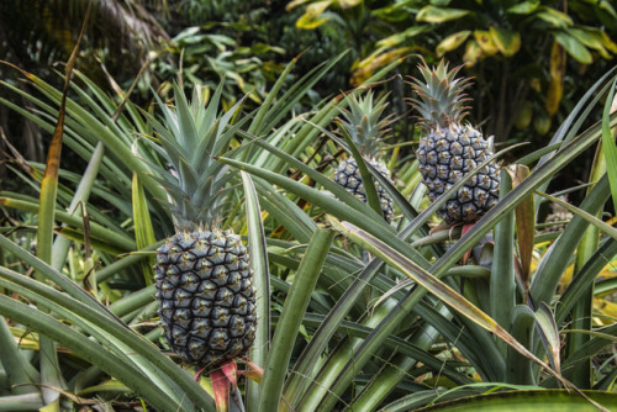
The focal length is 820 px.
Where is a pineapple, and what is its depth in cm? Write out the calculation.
Position in the image: (200, 243)
Endpoints: (178, 88), (212, 366)
Apparent span = sqrt((212 - 178)**2 + (366 - 88)**2) = 280 px
Real span ~ 32.2 cm
Depth = focal length * real span / apparent span = 820 * 32.2 / 280 = 94.3 cm
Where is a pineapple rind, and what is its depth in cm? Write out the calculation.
Position in the image: (206, 296)
Endpoints: (196, 230), (215, 366)
Apparent span = sqrt((215 - 196)**2 + (366 - 230)**2) = 137 px
Real span ~ 15.7 cm
Depth = focal length * real span / apparent span = 820 * 15.7 / 137 = 94.0 cm
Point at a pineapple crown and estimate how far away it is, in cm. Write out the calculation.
Position in the image: (194, 157)
Endpoints: (194, 89), (195, 228)
Apparent span = sqrt((195 - 194)**2 + (228 - 89)**2) = 139 px
Real span ~ 16.3 cm
Depth = focal length * real span / apparent span = 820 * 16.3 / 139 = 96.2 cm
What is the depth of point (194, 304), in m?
0.926
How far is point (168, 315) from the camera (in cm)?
93.3
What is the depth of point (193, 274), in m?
0.926
